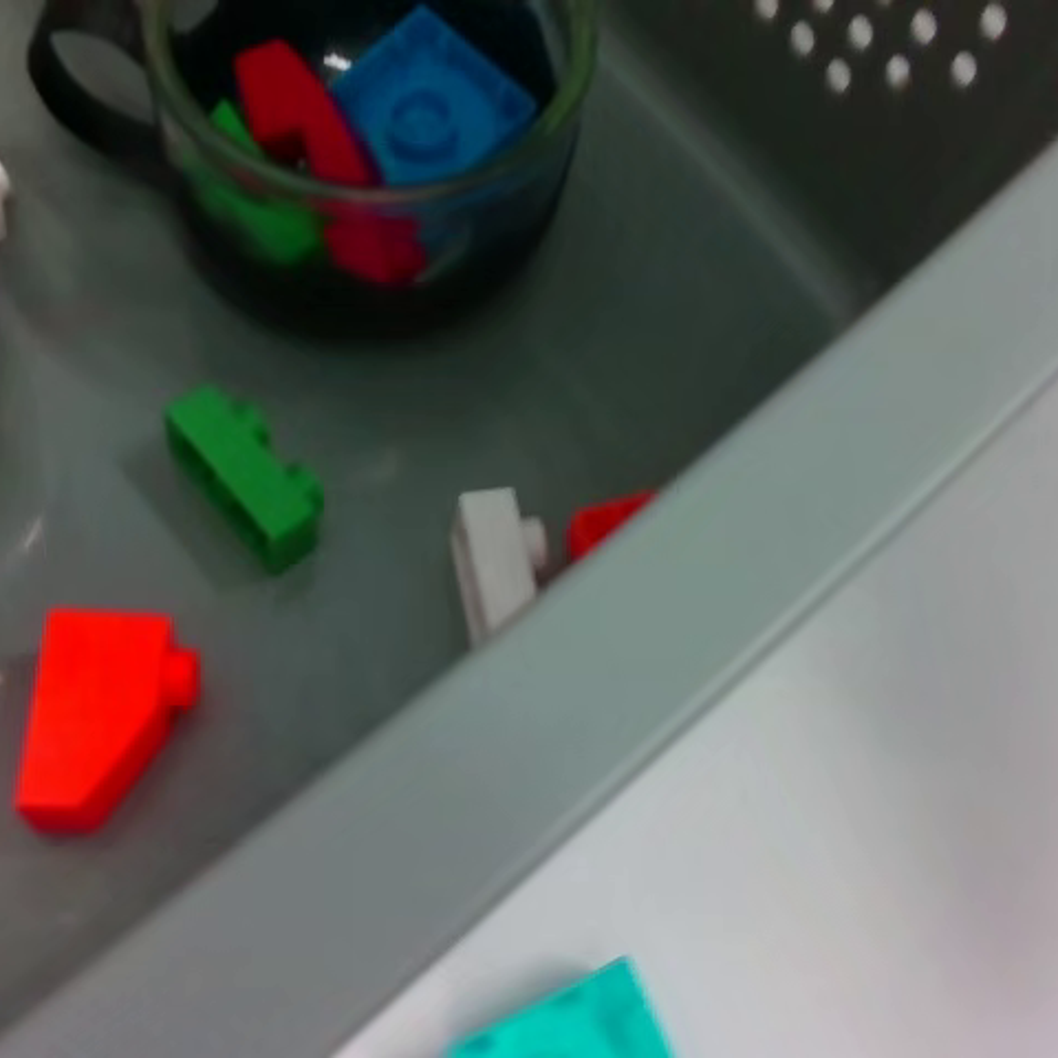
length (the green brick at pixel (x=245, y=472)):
3.2 centimeters.
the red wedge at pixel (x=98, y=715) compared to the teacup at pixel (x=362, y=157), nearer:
The red wedge.
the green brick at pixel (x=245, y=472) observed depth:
21.3 centimeters.
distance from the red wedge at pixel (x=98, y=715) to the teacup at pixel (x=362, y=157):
10.1 centimeters.
